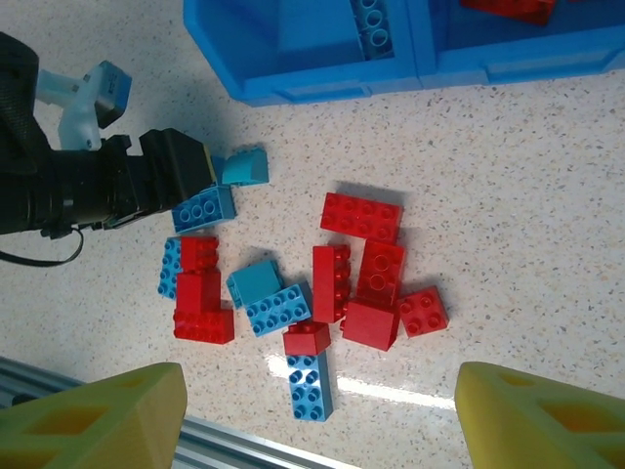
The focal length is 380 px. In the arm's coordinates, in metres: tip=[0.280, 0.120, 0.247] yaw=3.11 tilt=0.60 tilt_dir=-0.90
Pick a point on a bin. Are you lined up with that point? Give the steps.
Bin: pixel (322, 83)
Spot straight below the gripper: (436, 276)
Gap right in the image ≈ -0.074 m
Gap up in the image ≈ 0.148 m
Image right, in the arm's axes = (cos(yaw), sin(yaw)) = (cos(3.11), sin(3.11)) = (-1.000, 0.032)
Image up, in the arm's axes = (-sin(yaw), cos(yaw)) = (-0.032, -1.000)
Move = gap right * image right + gap up * image up = -0.074 * (-1.000, 0.032) + 0.148 * (-0.032, -1.000) = (0.069, -0.150) m
Target = tip + move = (0.280, 0.120) + (0.069, -0.150) = (0.349, -0.030) m
Length of the move = sqrt(0.069^2 + (-0.150)^2) = 0.165 m
Lined up (within 0.02 m)? 0.165 >= 0.02, so no
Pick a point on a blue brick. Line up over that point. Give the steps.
Blue brick: pixel (371, 24)
Spot straight below the gripper: (436, 276)
Gap right in the image ≈ -0.043 m
Gap up in the image ≈ 0.200 m
Image right, in the arm's axes = (cos(yaw), sin(yaw)) = (cos(3.11), sin(3.11)) = (-1.000, 0.032)
Image up, in the arm's axes = (-sin(yaw), cos(yaw)) = (-0.032, -1.000)
Move = gap right * image right + gap up * image up = -0.043 * (-1.000, 0.032) + 0.200 * (-0.032, -1.000) = (0.037, -0.201) m
Target = tip + move = (0.280, 0.120) + (0.037, -0.201) = (0.317, -0.081) m
Length of the move = sqrt(0.037^2 + (-0.201)^2) = 0.204 m
Lined up before moving (within 0.02 m)? 0.204 >= 0.02, so no
